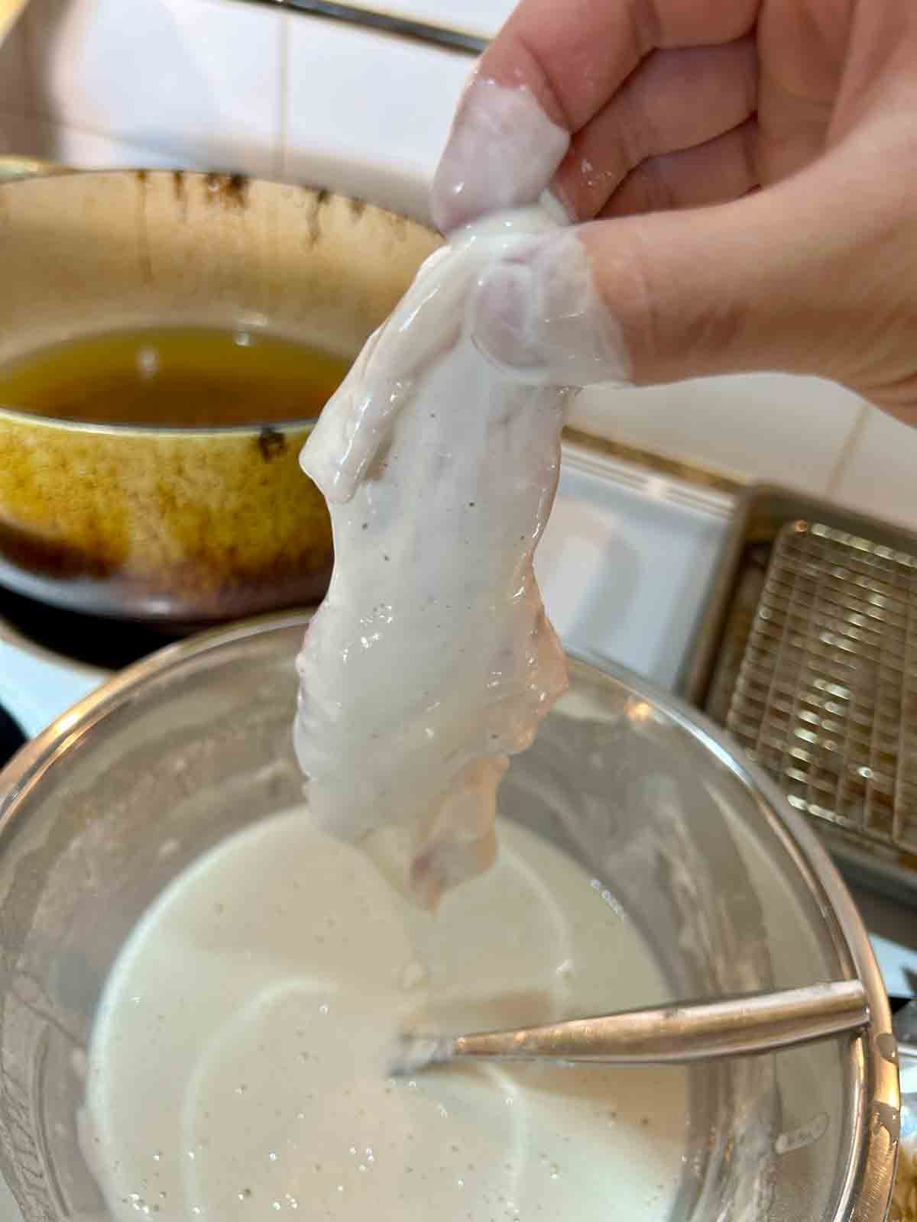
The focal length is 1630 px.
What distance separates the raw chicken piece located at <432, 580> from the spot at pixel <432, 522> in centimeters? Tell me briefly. ~1.1 cm
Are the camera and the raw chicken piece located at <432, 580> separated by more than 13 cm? yes
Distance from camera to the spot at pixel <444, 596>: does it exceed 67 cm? no
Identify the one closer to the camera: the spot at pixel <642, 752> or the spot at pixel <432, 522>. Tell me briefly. the spot at pixel <432, 522>
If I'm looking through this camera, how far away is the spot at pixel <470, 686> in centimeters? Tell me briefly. Roughly 30.7 cm.
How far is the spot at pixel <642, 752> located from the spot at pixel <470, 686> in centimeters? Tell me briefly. Roughly 7.4 cm in a straight line.
